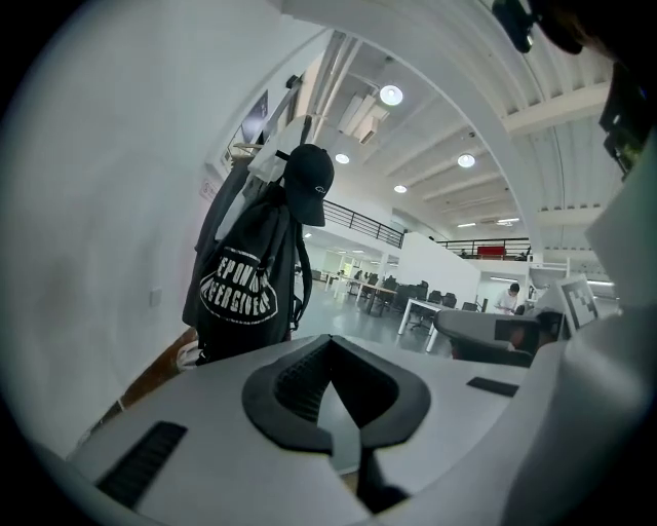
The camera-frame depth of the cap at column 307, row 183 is 41cm.
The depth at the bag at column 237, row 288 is 26cm.
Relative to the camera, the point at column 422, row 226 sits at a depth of 816cm.
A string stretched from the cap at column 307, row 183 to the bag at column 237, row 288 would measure 32cm.
